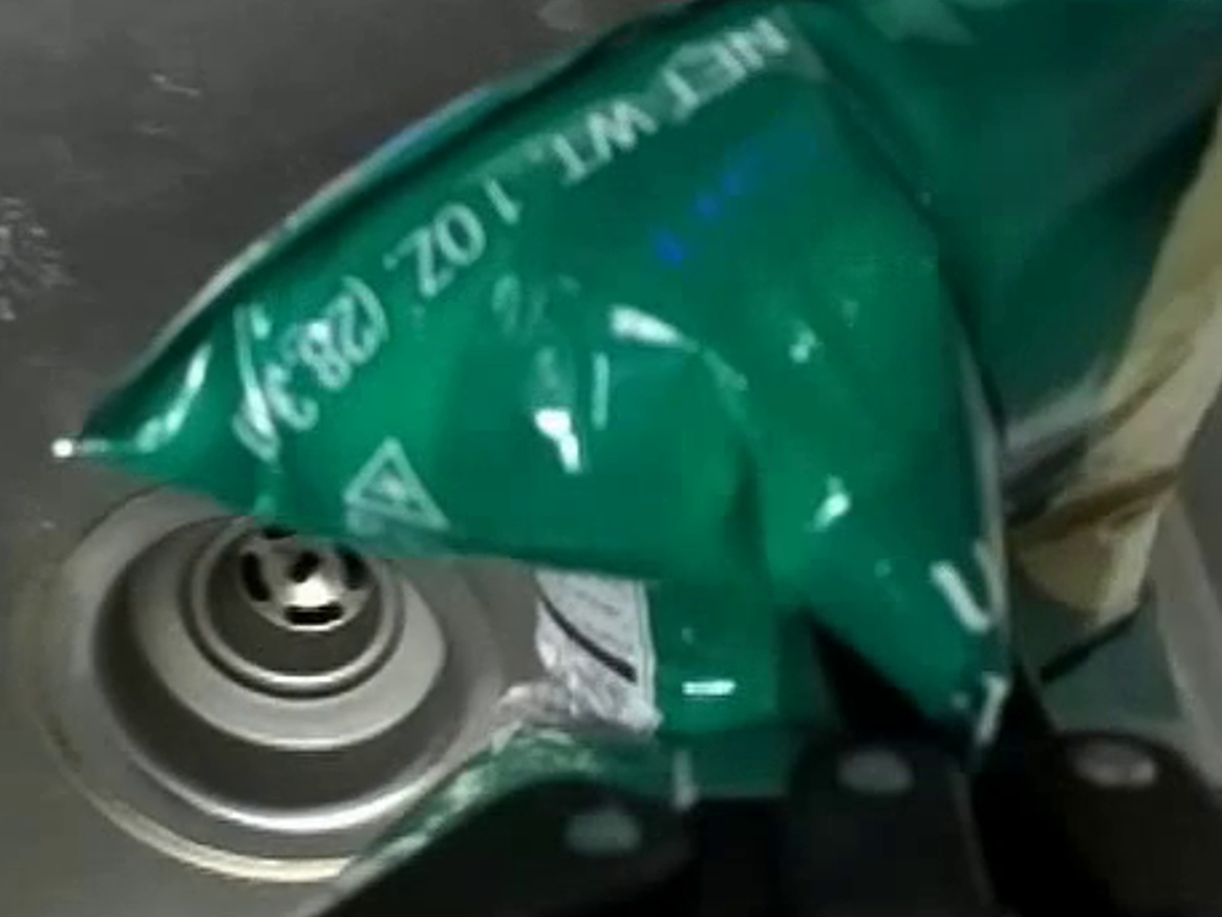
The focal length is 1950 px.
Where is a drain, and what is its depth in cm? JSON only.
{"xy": [266, 664], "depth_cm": 50.4}
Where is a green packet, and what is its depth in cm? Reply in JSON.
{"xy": [755, 330], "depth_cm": 12.7}
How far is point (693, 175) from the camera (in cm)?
12.8
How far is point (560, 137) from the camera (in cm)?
13.1
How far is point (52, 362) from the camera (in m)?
0.433
